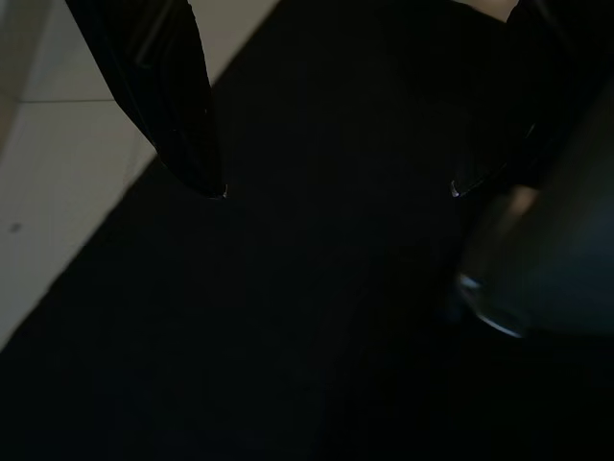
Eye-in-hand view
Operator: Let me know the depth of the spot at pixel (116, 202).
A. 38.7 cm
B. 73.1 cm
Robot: B
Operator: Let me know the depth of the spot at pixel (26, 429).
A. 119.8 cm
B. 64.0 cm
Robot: B
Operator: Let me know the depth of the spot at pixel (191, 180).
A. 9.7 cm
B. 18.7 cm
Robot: A
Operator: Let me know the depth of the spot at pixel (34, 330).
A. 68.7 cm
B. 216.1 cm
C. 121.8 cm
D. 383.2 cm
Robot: A
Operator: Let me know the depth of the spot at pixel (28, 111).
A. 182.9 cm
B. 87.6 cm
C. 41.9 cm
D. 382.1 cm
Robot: B
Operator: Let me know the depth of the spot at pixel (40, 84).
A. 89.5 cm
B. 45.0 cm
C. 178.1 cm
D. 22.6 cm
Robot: A
